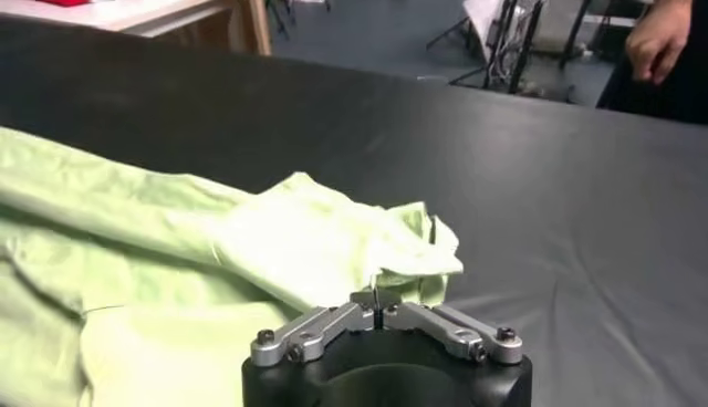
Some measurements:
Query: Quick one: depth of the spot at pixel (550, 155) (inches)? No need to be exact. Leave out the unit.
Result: 16
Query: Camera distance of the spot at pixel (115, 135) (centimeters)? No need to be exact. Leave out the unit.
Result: 42
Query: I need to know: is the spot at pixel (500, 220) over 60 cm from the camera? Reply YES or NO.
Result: NO
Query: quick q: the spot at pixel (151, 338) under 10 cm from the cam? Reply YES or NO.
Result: NO
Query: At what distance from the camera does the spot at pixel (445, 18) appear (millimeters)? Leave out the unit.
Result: 3870
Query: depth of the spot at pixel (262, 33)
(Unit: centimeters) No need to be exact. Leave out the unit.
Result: 110
